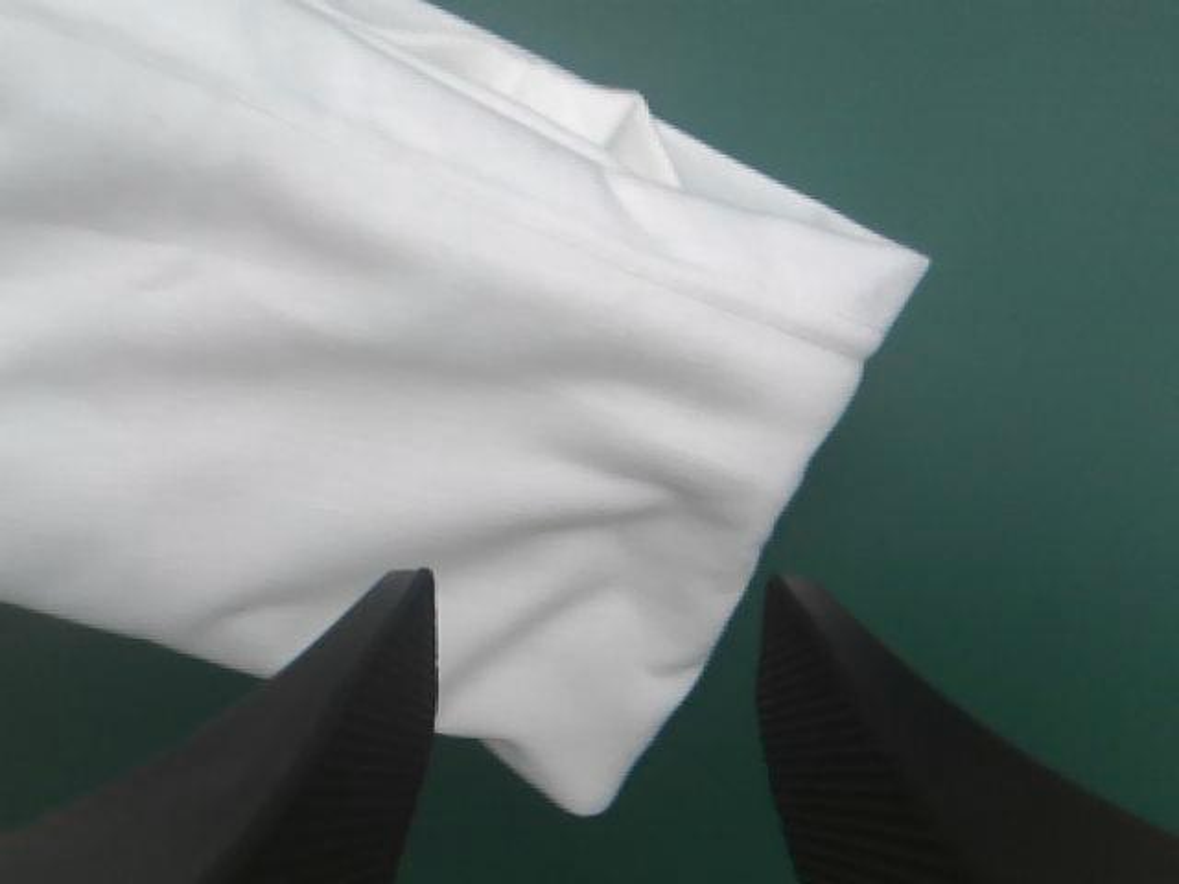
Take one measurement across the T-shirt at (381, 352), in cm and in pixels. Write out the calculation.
Physical size ≈ 15.9 cm
Endpoints: (263, 674), (498, 37)
Size in pixels = √((498 − 263)² + (674 − 37)²) = 679 px
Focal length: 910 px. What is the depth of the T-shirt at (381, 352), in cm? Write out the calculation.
Depth = focal length × physical size ÷ size in pixels = 910 × 15.9 ÷ 679 = 21.3 cm
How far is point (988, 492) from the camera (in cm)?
20.8
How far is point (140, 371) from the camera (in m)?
0.216
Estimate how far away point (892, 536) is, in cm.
21.1
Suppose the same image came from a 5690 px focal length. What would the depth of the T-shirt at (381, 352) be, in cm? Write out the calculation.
Depth = focal length × physical size ÷ size in pixels = 5690 × 15.9 ÷ 679 = 133.2 cm
